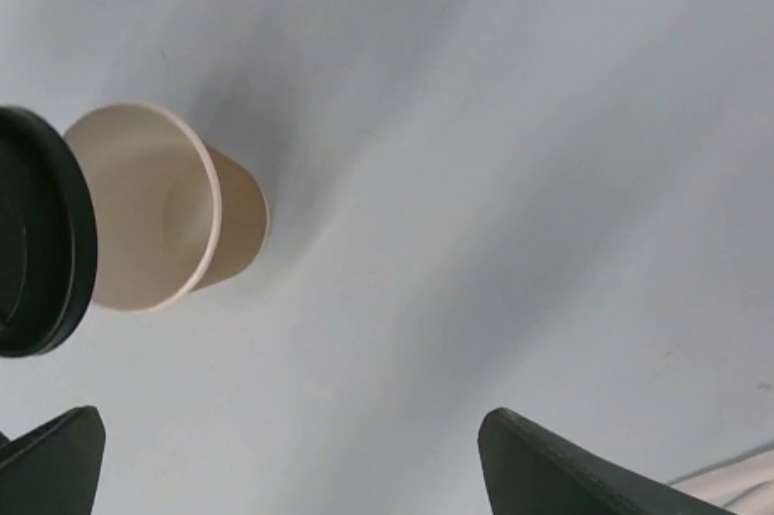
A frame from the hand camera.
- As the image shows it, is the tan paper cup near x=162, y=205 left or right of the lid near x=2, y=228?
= right
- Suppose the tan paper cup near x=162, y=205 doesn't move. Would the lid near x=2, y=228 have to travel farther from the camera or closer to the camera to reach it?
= farther
